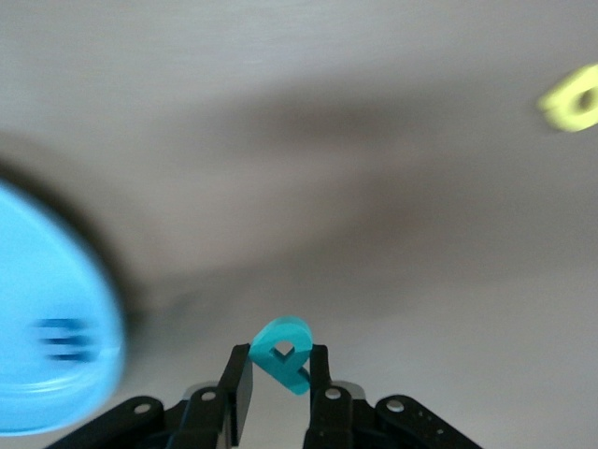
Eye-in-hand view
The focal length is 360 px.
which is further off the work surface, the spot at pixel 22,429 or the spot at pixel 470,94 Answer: spot at pixel 22,429
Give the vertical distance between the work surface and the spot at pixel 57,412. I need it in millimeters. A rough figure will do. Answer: 19
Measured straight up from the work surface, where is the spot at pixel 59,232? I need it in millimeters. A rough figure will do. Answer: 26
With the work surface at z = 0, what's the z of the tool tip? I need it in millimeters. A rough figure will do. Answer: 62
